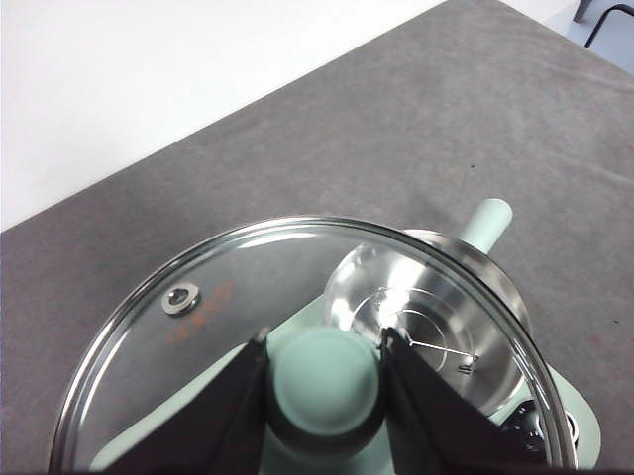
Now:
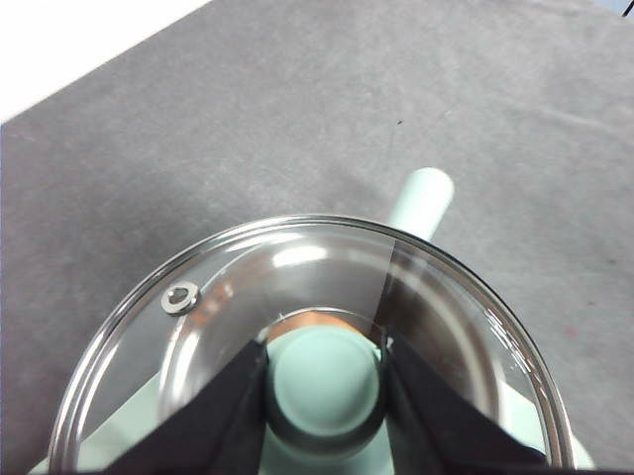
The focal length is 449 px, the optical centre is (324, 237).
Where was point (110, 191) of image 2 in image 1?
[254, 195]
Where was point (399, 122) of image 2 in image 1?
[472, 166]
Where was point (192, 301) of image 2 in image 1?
moved
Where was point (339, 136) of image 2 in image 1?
[423, 172]
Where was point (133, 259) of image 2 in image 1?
hidden
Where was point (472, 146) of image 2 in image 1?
[529, 191]
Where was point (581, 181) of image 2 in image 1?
[619, 227]
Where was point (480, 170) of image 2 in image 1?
[535, 210]
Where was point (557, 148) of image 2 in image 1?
[601, 199]
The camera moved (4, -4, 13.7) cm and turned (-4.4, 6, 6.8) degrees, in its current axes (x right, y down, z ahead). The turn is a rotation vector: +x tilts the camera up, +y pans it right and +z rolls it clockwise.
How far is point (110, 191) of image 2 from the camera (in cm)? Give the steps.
Same point in image 1: (254, 195)
Lens distortion: small
With the camera's turn undone = (254, 195) rotated by (4.4, -6, -6.8) degrees = (197, 170)
Disparity in x = 197 - 110 = 87 px
Pixels from centre = 197 - 324 = -127 px
Depth = (focal length * move right - pixels from centre * move ahead) / disparity = (449 * 4 - (-127) * 13.7) / 87 = (1796 - (-1739.9)) / 87 = 3535.9 / 87 = 40.6 cm
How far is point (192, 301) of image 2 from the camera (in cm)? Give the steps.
Same point in image 1: it moved, so can't triangulate
Estimated depth ≈ 16.6 cm
